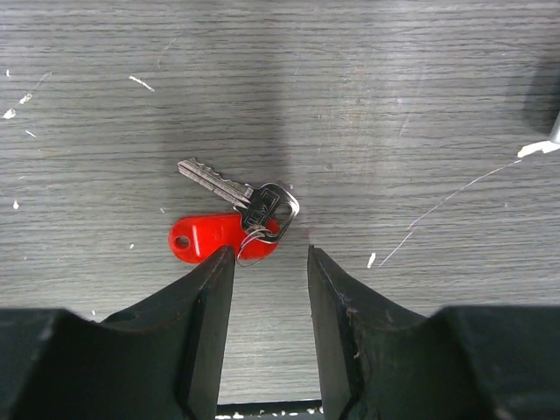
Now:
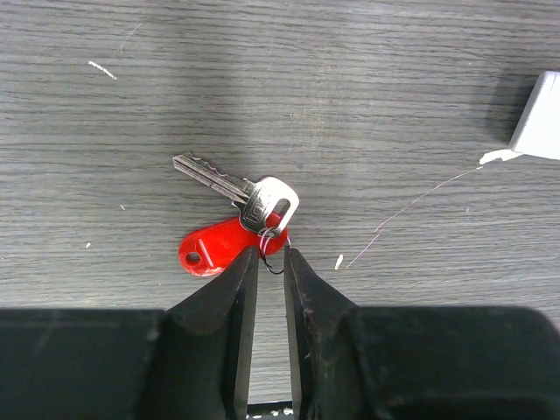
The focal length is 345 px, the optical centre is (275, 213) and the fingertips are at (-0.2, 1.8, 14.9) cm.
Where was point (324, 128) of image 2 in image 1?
[352, 127]
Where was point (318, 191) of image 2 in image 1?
[348, 190]
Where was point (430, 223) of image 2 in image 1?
[466, 220]
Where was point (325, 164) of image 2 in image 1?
[354, 164]
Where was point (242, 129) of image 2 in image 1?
[272, 132]
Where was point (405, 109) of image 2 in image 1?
[435, 105]
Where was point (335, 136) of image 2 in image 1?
[364, 135]
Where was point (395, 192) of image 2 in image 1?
[427, 189]
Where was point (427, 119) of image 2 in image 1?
[459, 114]
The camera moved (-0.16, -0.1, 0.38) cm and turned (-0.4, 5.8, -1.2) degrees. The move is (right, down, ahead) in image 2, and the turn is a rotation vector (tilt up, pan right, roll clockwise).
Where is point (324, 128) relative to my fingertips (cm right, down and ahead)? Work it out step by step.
Same point in image 1: (352, 127)
Lens distortion: small
With the camera's turn undone = (352, 127) rotated by (0.4, -5.8, 1.2) degrees = (318, 127)
Disparity in x = 318 - 324 = -6 px, too small to triangulate
Depth by eye ≈ 13.6 cm
Right of the camera = (x - centre x) · depth / focal length = (324 - 275) · 13.6 / 345 = 1.9 cm
Down from the camera = (y - centre y) · depth / focal length = (128 - 213) · 13.6 / 345 = -3.4 cm
From the fingertips = (right, down, depth) - fingertips = (1.9, -3.4, 13.6) - (-0.2, 1.8, 14.9) = (2.1, -5.2, -1.3) cm
Between the fingers? no
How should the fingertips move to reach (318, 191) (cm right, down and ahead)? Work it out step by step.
Same point in image 1: (348, 190)
Lens distortion: small
With the camera's turn undone = (348, 190) rotated by (0.4, -5.8, 1.2) degrees = (313, 189)
Disparity in x = 313 - 318 = -5 px, too small to triangulate
Depth by eye ≈ 14.6 cm
Right of the camera = (x - centre x) · depth / focal length = (318 - 275) · 14.6 / 345 = 1.8 cm
Down from the camera = (y - centre y) · depth / focal length = (191 - 213) · 14.6 / 345 = -0.9 cm
From the fingertips = (right, down, depth) - fingertips = (1.8, -0.9, 14.6) - (-0.2, 1.8, 14.9) = (2.0, -2.7, -0.3) cm
Between the fingers? no
